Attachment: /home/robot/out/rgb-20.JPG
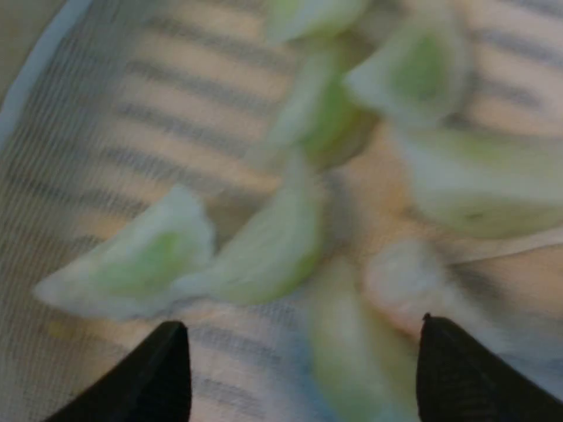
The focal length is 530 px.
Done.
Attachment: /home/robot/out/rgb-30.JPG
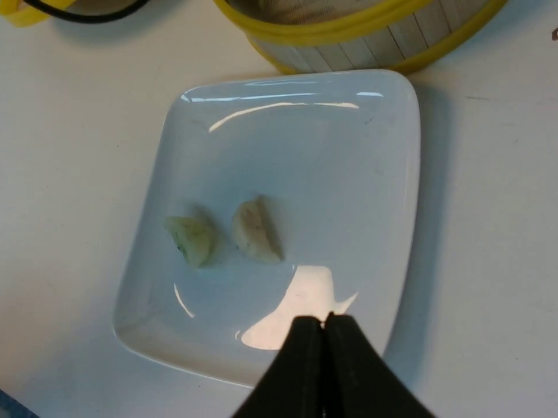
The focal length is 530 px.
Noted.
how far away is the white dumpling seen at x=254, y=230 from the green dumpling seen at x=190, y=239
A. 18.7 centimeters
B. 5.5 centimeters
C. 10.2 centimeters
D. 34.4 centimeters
B
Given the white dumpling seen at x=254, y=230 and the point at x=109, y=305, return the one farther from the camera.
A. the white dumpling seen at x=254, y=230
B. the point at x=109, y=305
B
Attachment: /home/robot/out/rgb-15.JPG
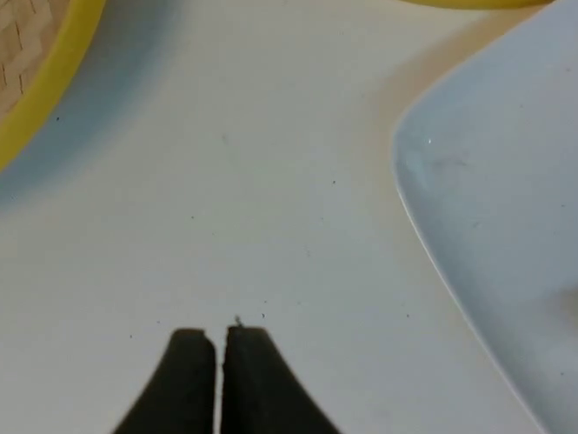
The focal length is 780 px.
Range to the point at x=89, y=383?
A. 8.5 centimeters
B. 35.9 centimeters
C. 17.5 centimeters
B
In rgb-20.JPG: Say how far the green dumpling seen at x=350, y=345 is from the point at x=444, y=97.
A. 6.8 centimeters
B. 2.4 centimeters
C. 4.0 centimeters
A
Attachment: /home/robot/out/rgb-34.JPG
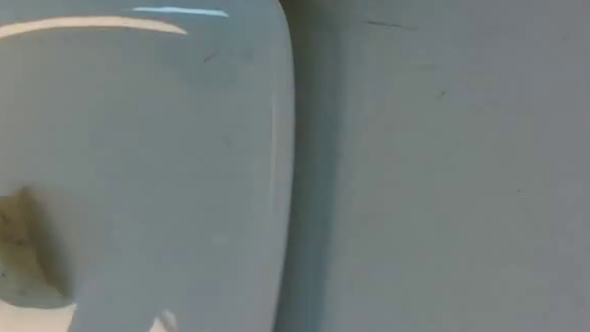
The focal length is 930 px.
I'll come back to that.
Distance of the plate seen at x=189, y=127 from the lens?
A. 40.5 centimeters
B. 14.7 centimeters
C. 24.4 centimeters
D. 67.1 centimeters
A
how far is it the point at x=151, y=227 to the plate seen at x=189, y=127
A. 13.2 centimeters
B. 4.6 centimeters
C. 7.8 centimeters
B
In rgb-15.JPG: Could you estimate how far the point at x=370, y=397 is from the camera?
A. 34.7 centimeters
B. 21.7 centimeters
A
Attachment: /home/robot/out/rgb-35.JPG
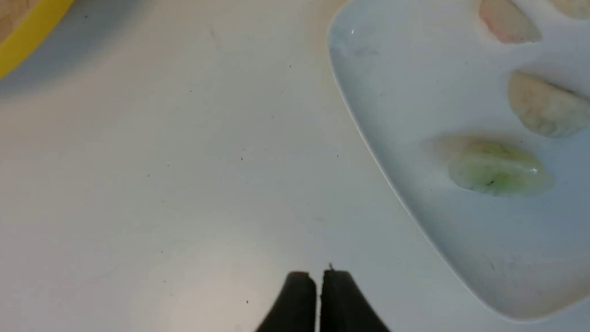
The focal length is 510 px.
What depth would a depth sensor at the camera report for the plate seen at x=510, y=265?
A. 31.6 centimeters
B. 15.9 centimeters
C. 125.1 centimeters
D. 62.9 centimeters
A
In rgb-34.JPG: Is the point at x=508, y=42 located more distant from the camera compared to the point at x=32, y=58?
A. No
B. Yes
A
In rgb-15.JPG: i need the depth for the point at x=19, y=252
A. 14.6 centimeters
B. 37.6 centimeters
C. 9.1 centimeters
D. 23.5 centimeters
B
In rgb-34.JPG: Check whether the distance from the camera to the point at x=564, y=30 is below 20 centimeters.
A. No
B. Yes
A
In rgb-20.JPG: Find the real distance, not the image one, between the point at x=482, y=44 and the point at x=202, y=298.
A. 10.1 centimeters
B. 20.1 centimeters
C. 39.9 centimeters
A
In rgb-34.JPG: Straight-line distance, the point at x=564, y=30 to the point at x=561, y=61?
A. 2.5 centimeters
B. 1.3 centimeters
B
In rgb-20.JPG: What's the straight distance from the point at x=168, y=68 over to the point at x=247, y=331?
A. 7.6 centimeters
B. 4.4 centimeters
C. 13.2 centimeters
A
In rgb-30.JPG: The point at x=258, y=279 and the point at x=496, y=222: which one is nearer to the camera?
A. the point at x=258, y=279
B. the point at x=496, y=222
B
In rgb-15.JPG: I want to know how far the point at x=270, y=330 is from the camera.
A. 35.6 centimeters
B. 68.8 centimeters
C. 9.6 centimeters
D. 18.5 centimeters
A
